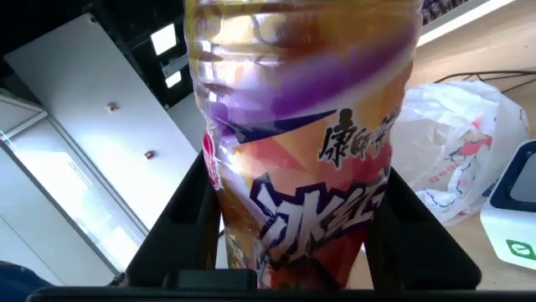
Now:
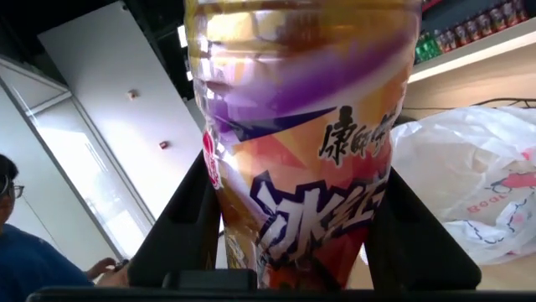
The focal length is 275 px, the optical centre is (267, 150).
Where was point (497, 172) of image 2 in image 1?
[454, 143]
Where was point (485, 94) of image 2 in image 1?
[442, 71]
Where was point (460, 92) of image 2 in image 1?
[422, 72]
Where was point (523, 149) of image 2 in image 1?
[473, 119]
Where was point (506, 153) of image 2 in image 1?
[459, 124]
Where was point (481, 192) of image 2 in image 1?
[441, 163]
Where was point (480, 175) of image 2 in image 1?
[440, 148]
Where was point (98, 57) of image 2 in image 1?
[71, 73]
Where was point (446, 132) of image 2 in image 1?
[407, 110]
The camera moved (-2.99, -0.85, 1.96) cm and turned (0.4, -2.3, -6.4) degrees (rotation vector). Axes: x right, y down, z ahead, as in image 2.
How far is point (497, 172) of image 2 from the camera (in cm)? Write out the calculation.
Match in image 1: (454, 143)
Lens distortion: small
Corrected for the turn = (454, 143) rotated by (-0.4, 2.3, 6.4) degrees = (470, 167)
Parallax in x = 470 - 497 = -27 px
Pixels from centre = 470 - 267 = 203 px
Depth = (focal length * move right - pixels from centre * move ahead) / parallax = (275 * (-2.99) - 203 * 1.96) / (-27) = (-822.25 - 397.88) / (-27) = -1220.13 / (-27) = 45.2 cm
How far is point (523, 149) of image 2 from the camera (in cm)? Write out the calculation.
Match in image 1: (473, 119)
Lens distortion: small
Corrected for the turn = (473, 119) rotated by (-0.4, 2.3, 6.4) degrees = (493, 144)
Parallax in x = 493 - 523 = -30 px
Pixels from centre = 493 - 267 = 226 px
Depth = (focal length * move right - pixels from centre * move ahead) / parallax = (275 * (-2.99) - 226 * 1.96) / (-30) = (-822.25 - 442.96) / (-30) = -1265.21 / (-30) = 42.2 cm
